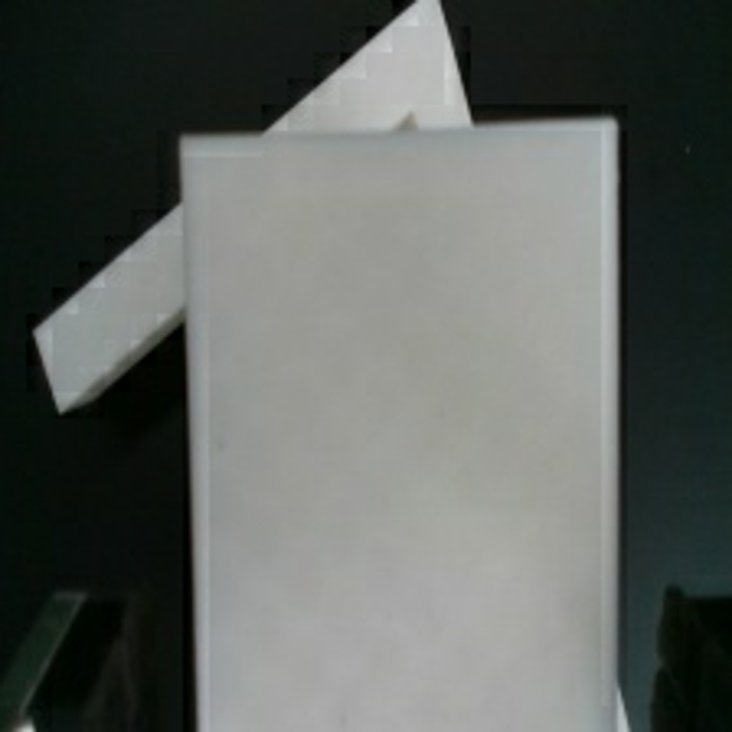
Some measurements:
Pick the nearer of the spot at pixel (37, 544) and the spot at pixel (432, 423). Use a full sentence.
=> Looking at the spot at pixel (37, 544) and the spot at pixel (432, 423), the camera sits closer to the spot at pixel (432, 423).
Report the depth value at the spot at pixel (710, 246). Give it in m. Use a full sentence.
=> The spot at pixel (710, 246) is at a depth of 0.243 m.
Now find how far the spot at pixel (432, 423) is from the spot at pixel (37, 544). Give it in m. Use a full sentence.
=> Between the spot at pixel (37, 544) and the spot at pixel (432, 423), the distance is 0.227 m.
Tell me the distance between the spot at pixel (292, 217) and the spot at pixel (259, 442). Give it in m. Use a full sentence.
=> Measured point to point, the spot at pixel (292, 217) and the spot at pixel (259, 442) are 0.016 m apart.
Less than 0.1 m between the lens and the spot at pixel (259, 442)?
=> Yes.
